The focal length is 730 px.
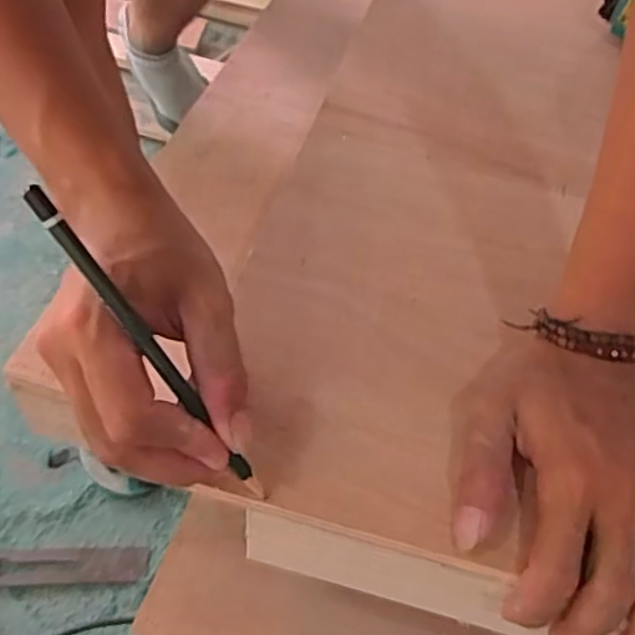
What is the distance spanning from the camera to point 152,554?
0.775 m

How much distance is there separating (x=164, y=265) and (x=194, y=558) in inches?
9.08

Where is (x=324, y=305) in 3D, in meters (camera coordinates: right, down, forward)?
(0.004, -0.006, 0.409)

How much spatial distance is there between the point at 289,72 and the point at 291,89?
21 mm

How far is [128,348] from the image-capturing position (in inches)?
11.21

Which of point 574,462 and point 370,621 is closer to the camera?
point 574,462

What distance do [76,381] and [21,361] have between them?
0.604 feet

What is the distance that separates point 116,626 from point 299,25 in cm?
62.2

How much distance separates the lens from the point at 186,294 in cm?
30.8

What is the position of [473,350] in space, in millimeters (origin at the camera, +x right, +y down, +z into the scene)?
(85, 18, 394)

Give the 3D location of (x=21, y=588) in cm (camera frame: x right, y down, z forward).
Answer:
(-30.2, 27.8, 74.9)

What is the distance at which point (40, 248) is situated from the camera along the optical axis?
3.488 feet

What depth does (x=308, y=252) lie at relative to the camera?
1.427 ft

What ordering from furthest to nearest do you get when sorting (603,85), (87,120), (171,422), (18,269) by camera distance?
(18,269), (603,85), (87,120), (171,422)

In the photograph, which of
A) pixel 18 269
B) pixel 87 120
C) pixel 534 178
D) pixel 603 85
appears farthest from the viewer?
pixel 18 269

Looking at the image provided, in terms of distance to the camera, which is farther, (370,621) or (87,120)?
(370,621)

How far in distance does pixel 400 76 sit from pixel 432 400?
11.21 inches

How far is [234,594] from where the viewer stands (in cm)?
44.8

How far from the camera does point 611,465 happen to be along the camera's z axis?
31.0cm

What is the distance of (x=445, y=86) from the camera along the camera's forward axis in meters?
0.557

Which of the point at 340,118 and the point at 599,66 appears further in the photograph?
the point at 599,66

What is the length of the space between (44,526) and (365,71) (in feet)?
1.900

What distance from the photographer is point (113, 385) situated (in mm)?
277
